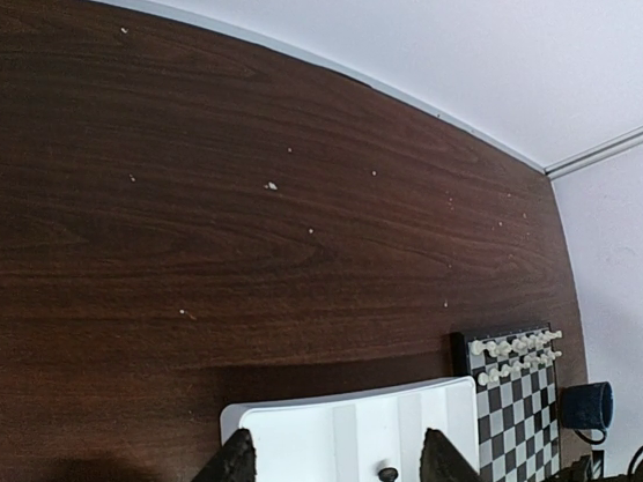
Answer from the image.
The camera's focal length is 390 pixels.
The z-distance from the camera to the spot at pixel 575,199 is 0.811 m.
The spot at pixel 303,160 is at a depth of 0.386 m.
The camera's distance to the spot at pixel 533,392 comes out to 0.498 m.
